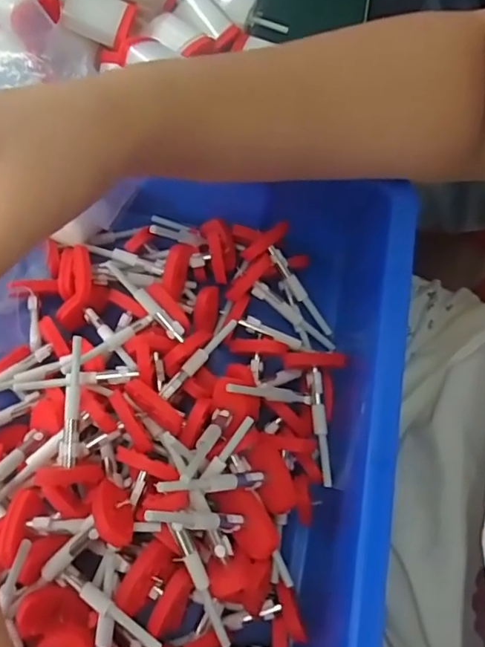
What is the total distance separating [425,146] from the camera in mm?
264

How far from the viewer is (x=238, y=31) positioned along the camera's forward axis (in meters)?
0.375

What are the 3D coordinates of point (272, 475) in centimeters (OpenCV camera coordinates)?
(1.2, 7.1, 27.1)

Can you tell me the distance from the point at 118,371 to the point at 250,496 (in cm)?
8.7

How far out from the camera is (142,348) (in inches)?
10.76

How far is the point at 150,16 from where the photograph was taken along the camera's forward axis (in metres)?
0.362

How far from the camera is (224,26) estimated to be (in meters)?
0.371

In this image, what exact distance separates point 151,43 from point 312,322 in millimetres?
192

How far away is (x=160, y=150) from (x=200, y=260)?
10.3 cm

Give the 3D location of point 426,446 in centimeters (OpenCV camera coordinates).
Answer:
(10.9, 7.5, 36.1)

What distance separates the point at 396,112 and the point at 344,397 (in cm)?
14.1

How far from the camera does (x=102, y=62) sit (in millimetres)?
340

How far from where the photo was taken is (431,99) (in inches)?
9.92

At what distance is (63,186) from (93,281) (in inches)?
4.93

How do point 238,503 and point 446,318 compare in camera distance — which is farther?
point 446,318

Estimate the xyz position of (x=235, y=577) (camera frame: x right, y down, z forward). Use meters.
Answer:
(-0.005, 0.107, 0.243)

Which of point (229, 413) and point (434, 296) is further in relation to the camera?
point (434, 296)

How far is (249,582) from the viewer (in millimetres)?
243

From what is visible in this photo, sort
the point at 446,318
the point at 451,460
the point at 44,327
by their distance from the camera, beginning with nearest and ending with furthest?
the point at 44,327 < the point at 451,460 < the point at 446,318

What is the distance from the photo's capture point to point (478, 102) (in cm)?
25.8

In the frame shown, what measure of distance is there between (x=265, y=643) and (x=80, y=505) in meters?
0.110

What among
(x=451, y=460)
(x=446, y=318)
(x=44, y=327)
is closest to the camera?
(x=44, y=327)
